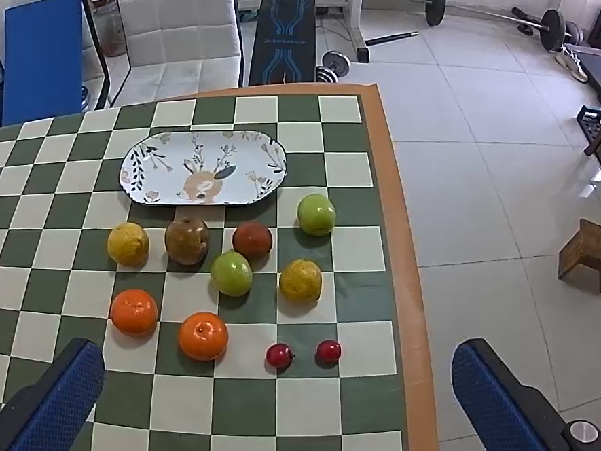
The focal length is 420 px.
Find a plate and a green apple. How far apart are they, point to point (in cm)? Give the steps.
Plate: pixel (172, 166), depth ≈ 69.7 cm
Green apple: pixel (316, 212), depth ≈ 59.6 cm
Offset in the image plane ≈ 24.7 cm
Depth offset = 69.7 - 59.6 = 10.1 cm
Straight-line distance = sqrt(offset in the image plane^2 + depth offset^2) = sqrt(24.7^2 + 10.1^2) = 26.7 cm
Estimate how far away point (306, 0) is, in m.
2.00
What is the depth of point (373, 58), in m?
2.06
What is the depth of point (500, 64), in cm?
206.8
